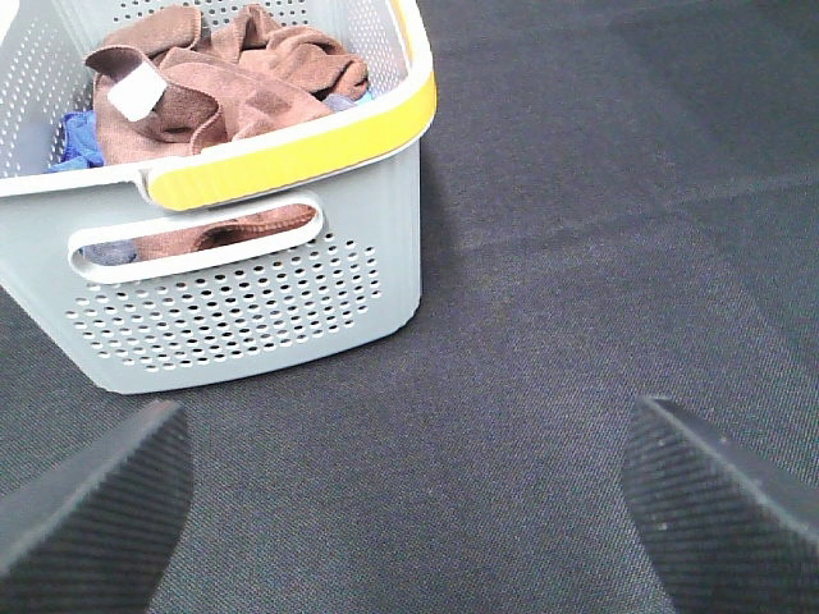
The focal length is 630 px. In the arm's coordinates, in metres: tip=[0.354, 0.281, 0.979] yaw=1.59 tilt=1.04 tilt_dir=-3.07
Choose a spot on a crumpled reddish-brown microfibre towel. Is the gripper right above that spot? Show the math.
Crumpled reddish-brown microfibre towel: at (218, 76)
Spot straight below the gripper: below the image
Error right in the image: about -0.157 m
Error up in the image: about 0.385 m
Image right, in the arm's axes = (cos(yaw), sin(yaw)) = (cos(1.59), sin(1.59)) = (-0.019, 1.000)
Image up, in the arm's axes = (-sin(yaw), cos(yaw)) = (-1.000, -0.019)
Move = error right * image right + error up * image up = -0.157 * (-0.019, 1.000) + 0.385 * (-1.000, -0.019) = (-0.382, -0.164) m
Goal = tip + move = (0.354, 0.281) + (-0.382, -0.164) = (-0.028, 0.117) m
Length of the move = sqrt((-0.382)^2 + (-0.164)^2) = 0.416 m
Lined up (within 0.02 m)? 0.416 >= 0.02, so no
